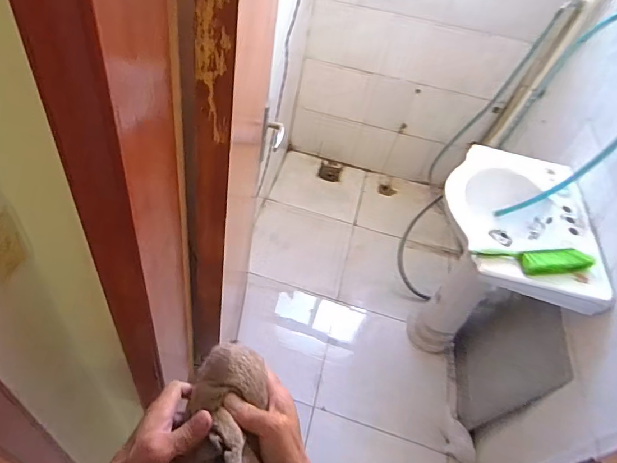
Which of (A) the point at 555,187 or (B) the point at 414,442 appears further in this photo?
(B) the point at 414,442

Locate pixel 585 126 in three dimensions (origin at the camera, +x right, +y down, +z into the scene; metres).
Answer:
(0.910, -0.355, 1.542)

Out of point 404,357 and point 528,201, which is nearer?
point 528,201

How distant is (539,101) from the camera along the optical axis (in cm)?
186.6

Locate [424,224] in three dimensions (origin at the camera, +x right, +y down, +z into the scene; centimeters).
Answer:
(56.4, -4.0, 222.5)

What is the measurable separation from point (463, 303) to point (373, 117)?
113.8cm

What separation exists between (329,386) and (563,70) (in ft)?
5.003

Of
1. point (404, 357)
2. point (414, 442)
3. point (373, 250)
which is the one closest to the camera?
point (414, 442)

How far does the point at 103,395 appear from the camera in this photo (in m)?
0.751

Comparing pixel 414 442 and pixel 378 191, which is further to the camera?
pixel 378 191

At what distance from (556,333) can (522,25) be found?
1207 millimetres

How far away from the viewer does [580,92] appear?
1621 millimetres

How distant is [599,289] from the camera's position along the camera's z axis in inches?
47.73

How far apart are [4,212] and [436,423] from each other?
163.9 centimetres

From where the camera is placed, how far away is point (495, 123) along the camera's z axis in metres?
2.117

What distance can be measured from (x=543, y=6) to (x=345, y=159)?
1138 millimetres

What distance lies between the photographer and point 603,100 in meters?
1.494

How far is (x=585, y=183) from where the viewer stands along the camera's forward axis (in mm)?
1394

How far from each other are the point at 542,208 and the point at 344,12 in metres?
1.240

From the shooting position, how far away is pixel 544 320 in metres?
1.430

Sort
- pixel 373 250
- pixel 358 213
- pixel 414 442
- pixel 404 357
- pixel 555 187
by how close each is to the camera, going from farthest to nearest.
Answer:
1. pixel 358 213
2. pixel 373 250
3. pixel 404 357
4. pixel 414 442
5. pixel 555 187

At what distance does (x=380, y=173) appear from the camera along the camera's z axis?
2521mm

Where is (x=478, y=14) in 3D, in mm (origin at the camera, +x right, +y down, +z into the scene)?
(697, -919, 1862)
